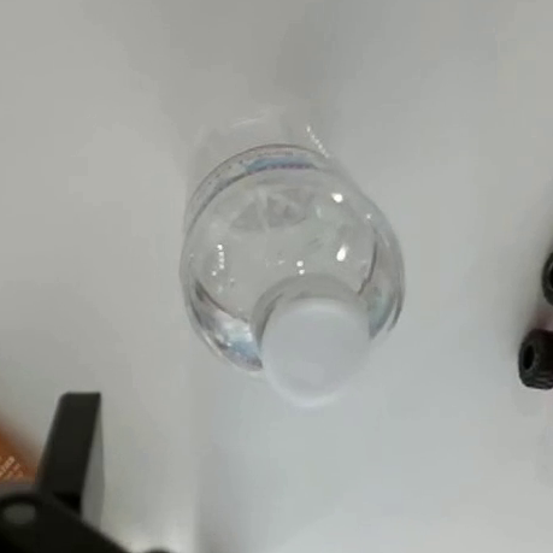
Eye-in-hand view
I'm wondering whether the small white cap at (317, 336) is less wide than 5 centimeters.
Yes.

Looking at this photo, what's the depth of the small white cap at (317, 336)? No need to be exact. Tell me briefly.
The range from the camera to the small white cap at (317, 336) is 21 centimeters.

